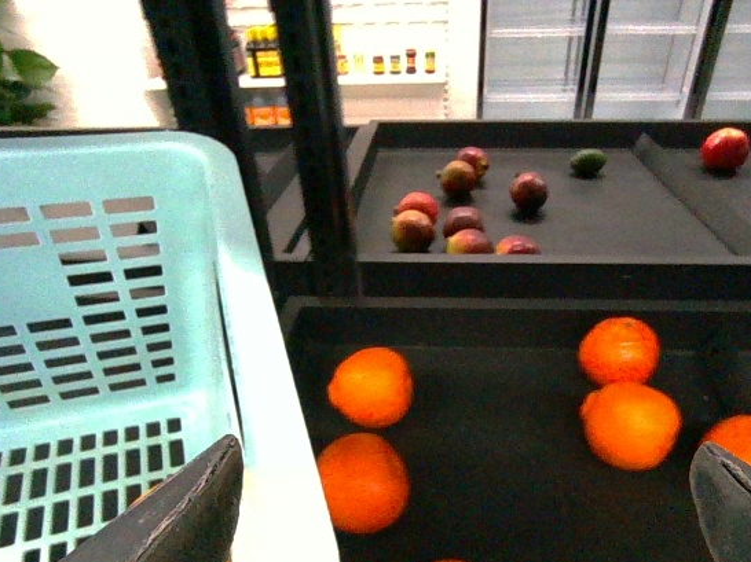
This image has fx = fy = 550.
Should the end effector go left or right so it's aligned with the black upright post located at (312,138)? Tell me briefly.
Looks like left.

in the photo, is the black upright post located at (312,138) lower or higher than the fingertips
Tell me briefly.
In the photo, the black upright post located at (312,138) appears higher than the fingertips.

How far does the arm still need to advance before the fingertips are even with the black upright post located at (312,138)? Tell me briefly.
Roughly 0.342 metres ahead of the tips.

